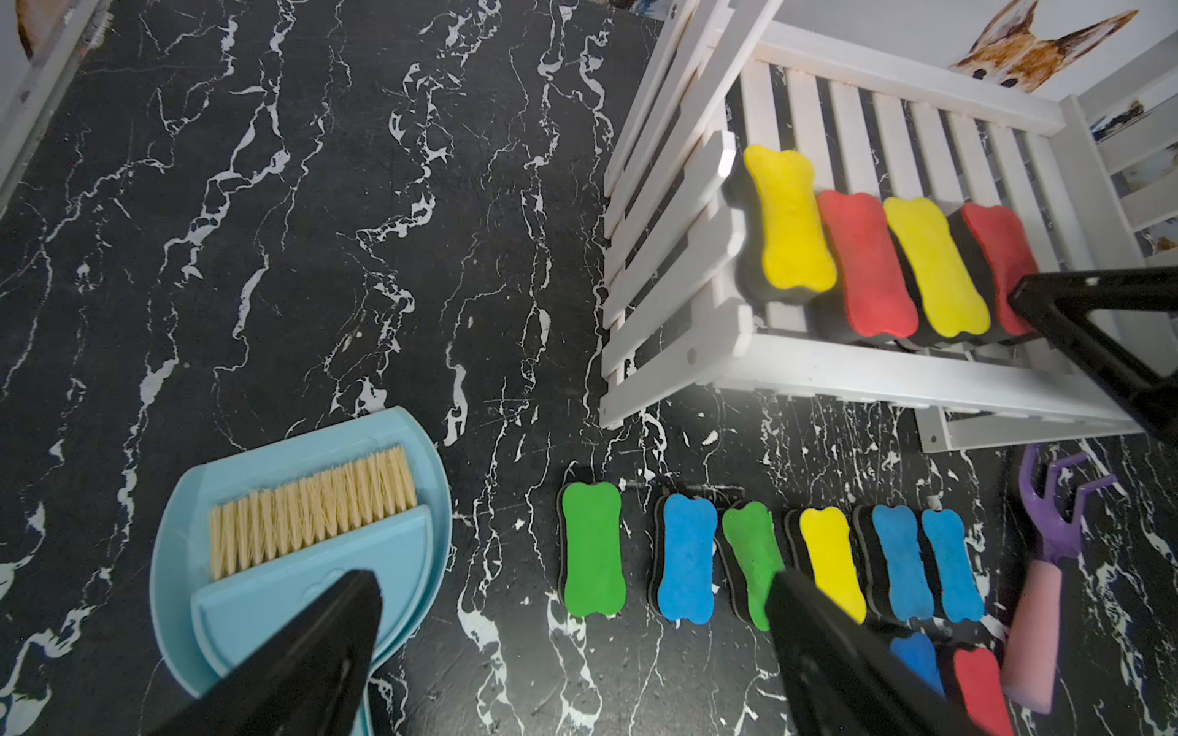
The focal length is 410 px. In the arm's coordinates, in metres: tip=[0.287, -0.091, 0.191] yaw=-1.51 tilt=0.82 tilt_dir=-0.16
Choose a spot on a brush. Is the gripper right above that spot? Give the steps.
Brush: at (267, 525)
Spot straight below the gripper: (511, 538)
Error right in the picture: about -0.137 m
Error up in the picture: about 0.009 m
Picture right, in the arm's axes = (cos(yaw), sin(yaw)) = (cos(-1.51), sin(-1.51)) = (0.061, -0.998)
Picture up, in the arm's axes = (-sin(yaw), cos(yaw)) = (0.998, 0.061)
Move = error right * picture right + error up * picture up = -0.137 * (0.061, -0.998) + 0.009 * (0.998, 0.061) = (0.001, 0.137) m
Goal = tip + move = (0.287, -0.091) + (0.001, 0.137) = (0.288, 0.046) m
Distance to move = sqrt(0.001^2 + 0.137^2) = 0.137 m
Lined up (within 0.02 m)? 0.137 >= 0.02, so no
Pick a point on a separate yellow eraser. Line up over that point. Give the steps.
Separate yellow eraser: at (795, 262)
Spot straight below the gripper: (511, 538)
Error right in the picture: about 0.105 m
Error up in the picture: about 0.112 m
Picture right, in the arm's axes = (cos(yaw), sin(yaw)) = (cos(-1.51), sin(-1.51)) = (0.061, -0.998)
Picture up, in the arm's axes = (-sin(yaw), cos(yaw)) = (0.998, 0.061)
Move = error right * picture right + error up * picture up = 0.105 * (0.061, -0.998) + 0.112 * (0.998, 0.061) = (0.118, -0.098) m
Goal = tip + move = (0.287, -0.091) + (0.118, -0.098) = (0.405, -0.189) m
Distance to move = sqrt(0.118^2 + (-0.098)^2) = 0.153 m
Lined up to begin with (within 0.02 m)? 0.153 >= 0.02, so no
